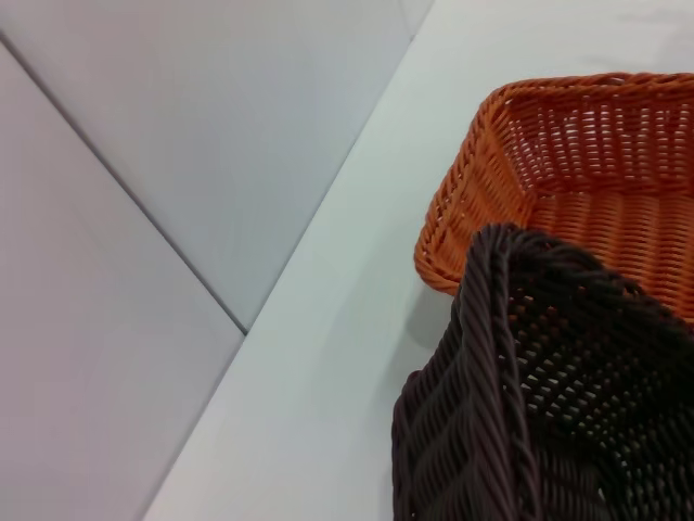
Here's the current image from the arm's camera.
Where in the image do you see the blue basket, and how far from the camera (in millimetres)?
I can't see the blue basket here.
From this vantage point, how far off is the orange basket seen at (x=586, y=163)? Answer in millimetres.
Around 516 mm.
